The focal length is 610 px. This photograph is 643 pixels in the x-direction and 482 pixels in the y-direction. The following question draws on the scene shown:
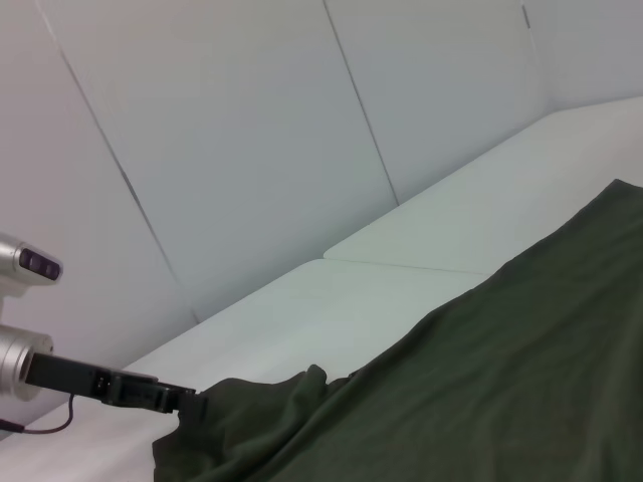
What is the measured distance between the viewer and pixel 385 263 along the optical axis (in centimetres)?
78.9

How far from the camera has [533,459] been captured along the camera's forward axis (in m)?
0.360

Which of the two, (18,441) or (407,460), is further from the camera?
(18,441)

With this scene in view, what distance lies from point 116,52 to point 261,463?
615 millimetres

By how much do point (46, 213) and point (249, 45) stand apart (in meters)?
0.376

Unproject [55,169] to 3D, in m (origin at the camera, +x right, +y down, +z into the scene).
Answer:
(-0.359, -0.098, 0.813)

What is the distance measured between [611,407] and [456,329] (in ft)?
0.581

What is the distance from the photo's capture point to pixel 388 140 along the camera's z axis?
1.038 m

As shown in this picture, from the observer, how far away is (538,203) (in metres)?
0.766

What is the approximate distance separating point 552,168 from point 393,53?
335 mm

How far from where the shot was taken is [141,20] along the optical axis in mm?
845

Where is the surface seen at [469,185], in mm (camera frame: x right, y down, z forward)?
(226, -92, 968)

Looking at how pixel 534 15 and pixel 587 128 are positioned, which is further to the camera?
pixel 534 15

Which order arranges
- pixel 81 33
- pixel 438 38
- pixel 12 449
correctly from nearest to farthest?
pixel 12 449 < pixel 81 33 < pixel 438 38

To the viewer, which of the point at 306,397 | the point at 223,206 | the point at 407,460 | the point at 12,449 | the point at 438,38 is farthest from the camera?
the point at 438,38

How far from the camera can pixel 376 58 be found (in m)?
1.014

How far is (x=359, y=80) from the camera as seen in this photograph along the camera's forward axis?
1004 millimetres

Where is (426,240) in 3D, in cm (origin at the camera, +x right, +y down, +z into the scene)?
(13.1, -0.4, 80.7)

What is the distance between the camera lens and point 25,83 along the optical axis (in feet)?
2.587

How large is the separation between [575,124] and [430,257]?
479 millimetres

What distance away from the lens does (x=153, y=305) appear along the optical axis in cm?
88.3

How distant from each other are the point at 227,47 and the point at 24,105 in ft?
0.949

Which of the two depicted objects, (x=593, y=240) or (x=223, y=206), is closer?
(x=593, y=240)
